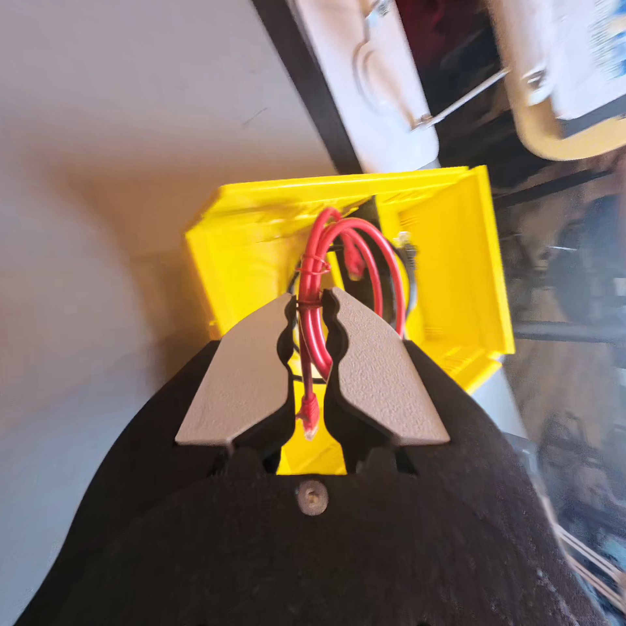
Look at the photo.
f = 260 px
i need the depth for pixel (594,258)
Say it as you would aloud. one thousand four hundred twenty-three millimetres
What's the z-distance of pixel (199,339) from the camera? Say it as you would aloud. two hundred twenty-one millimetres
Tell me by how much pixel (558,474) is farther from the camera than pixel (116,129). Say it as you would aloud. two thousand four hundred twenty-one millimetres
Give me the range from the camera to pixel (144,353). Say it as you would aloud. two hundred millimetres
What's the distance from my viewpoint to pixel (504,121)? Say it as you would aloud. nine hundred ninety-nine millimetres
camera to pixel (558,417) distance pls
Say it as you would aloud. two thousand six hundred seventy-one millimetres
